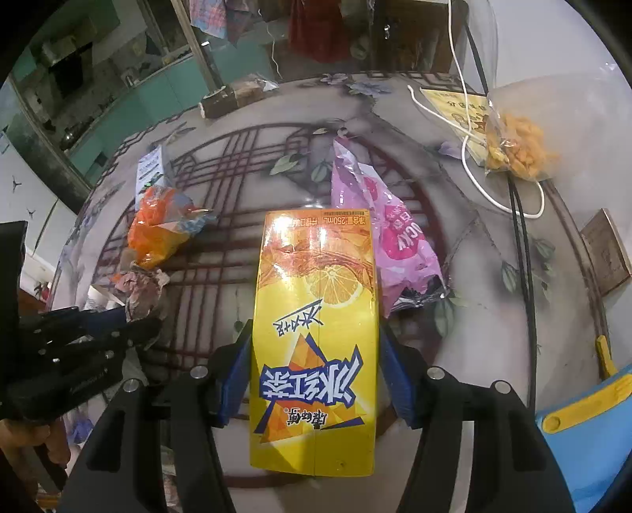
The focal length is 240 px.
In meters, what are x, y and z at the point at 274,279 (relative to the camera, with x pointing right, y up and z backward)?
(-0.020, -0.007, -0.112)

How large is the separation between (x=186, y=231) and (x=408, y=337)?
0.21 meters

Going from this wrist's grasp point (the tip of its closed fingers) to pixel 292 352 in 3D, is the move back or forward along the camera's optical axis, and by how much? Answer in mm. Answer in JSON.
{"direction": "back", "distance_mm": 31}

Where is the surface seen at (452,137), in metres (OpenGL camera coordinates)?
(0.178, 0.168, -0.247)

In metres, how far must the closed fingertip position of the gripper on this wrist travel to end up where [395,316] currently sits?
0.07

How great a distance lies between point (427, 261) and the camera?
15.0cm

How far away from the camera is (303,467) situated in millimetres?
77

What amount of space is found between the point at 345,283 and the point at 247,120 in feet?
1.15

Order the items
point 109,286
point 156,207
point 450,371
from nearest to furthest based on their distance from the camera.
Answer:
1. point 450,371
2. point 156,207
3. point 109,286

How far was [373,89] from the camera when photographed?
33.0 cm

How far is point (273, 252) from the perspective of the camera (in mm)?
117

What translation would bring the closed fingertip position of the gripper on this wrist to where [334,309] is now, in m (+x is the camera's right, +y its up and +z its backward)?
(0.007, 0.018, 0.026)

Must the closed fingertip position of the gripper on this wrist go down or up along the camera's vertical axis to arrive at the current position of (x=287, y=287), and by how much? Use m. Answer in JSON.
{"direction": "up", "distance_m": 0.027}

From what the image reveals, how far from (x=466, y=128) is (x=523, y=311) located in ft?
0.83

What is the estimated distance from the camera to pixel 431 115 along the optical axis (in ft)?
0.90

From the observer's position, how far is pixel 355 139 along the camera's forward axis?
0.26 metres

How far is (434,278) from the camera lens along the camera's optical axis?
148 mm

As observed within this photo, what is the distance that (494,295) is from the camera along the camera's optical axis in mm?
157

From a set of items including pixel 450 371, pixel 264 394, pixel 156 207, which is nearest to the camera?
pixel 264 394

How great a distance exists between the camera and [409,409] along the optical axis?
66 mm

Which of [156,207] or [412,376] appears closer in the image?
[412,376]

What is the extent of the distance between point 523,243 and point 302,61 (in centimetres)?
95.1

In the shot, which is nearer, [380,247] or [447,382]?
[447,382]

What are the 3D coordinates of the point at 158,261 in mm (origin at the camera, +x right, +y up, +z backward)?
(-149, 4, -194)

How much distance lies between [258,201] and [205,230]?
64mm

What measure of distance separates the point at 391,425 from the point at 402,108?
1.262ft

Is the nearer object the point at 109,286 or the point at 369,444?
the point at 369,444
